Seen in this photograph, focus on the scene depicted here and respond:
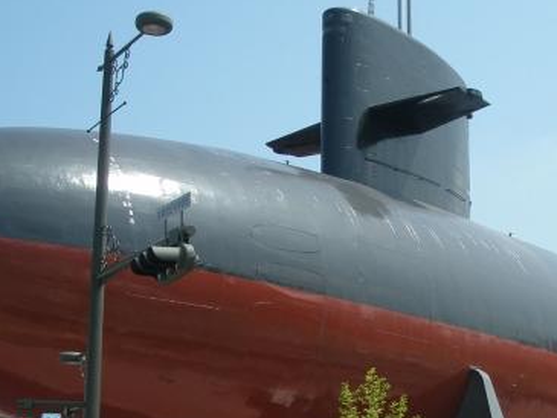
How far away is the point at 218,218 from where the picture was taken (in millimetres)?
16111

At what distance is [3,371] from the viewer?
1531cm

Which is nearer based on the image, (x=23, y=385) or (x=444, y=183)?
(x=23, y=385)

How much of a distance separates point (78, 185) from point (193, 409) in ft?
11.8

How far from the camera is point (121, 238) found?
49.5 feet

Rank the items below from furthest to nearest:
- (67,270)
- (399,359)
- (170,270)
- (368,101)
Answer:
(368,101)
(399,359)
(67,270)
(170,270)

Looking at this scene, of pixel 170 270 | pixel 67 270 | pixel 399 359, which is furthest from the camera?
pixel 399 359

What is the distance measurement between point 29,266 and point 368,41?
9863mm

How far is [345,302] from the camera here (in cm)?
1707

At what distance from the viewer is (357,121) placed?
21.8 metres

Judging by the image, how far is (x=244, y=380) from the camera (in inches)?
642

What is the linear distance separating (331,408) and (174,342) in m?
3.21

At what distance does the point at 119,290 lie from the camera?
49.2ft

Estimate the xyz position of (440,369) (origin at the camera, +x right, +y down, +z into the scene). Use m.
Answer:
(2.59, 2.58, 18.74)

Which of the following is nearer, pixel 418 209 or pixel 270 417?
pixel 270 417

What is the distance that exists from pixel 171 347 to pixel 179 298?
2.24 feet

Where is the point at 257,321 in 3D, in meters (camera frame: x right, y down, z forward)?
(-0.29, 1.54, 16.04)

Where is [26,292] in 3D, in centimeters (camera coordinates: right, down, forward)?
(-316, 104, 1457)

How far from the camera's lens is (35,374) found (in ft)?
50.3

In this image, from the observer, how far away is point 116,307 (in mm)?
15021

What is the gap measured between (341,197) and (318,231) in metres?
1.55

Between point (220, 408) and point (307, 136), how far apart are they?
10319mm

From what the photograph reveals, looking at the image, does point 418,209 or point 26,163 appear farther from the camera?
point 418,209
